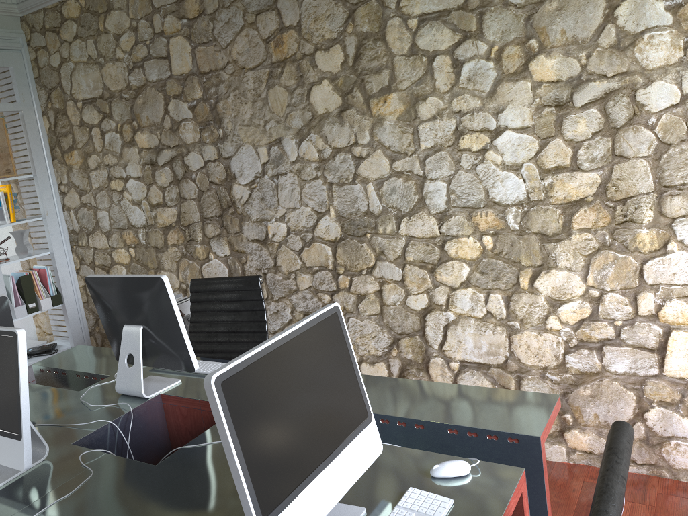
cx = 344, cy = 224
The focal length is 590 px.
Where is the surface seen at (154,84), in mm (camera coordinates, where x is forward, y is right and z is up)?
(3662, -1164, 864)

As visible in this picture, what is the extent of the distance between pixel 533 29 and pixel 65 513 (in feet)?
7.81

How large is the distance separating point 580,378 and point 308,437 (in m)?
1.76

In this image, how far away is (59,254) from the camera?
4362 mm

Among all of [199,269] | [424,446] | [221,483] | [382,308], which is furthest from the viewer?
[199,269]

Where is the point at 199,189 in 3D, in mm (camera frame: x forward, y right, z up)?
(3650, -884, 214)

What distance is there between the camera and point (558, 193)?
2.55 meters

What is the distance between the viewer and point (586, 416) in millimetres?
2677

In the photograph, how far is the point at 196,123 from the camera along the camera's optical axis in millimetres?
3538

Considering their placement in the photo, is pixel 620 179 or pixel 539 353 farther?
pixel 539 353

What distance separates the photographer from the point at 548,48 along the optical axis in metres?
2.45

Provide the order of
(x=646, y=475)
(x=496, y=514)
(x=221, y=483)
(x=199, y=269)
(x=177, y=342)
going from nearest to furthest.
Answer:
(x=496, y=514)
(x=221, y=483)
(x=177, y=342)
(x=646, y=475)
(x=199, y=269)

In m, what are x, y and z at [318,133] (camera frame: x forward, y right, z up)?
(3.11, -0.13, 0.48)

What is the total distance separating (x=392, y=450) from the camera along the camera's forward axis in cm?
171

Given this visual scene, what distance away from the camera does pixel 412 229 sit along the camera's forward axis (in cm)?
294

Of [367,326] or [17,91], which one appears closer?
[367,326]

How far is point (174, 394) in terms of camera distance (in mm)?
2353

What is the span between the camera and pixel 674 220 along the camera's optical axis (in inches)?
92.1

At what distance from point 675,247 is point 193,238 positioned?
2654mm

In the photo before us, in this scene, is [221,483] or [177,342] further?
[177,342]

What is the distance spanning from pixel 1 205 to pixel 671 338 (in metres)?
4.14

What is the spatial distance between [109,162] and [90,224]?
0.54 m

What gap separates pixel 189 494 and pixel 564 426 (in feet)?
5.99
